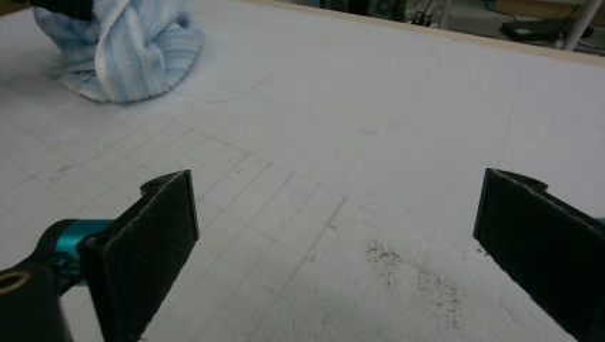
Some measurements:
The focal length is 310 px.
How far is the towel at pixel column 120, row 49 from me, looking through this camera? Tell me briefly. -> 10.1 inches, roughly.
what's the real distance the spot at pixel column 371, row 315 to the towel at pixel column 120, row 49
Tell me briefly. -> Best guess: 10.7 inches.
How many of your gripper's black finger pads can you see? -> Two black finger pads are visible, one on each side.
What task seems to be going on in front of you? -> Handling or folding a towel
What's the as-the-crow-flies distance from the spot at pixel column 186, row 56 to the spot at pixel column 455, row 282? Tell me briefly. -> Close to 11.8 inches.
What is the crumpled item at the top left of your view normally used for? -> It looks like a towel, which is normally used for wiping or drying things.
